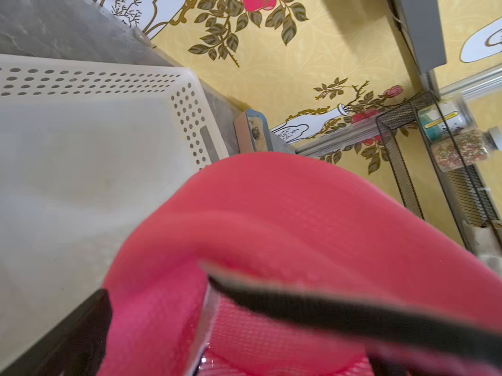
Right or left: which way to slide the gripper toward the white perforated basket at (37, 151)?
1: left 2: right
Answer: 1
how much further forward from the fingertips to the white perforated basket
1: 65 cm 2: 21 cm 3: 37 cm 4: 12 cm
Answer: 2
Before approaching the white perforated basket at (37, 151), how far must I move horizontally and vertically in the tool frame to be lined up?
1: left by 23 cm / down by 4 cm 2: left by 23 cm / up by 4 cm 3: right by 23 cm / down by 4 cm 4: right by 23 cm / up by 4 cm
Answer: 1
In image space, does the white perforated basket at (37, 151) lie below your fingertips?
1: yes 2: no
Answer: 2
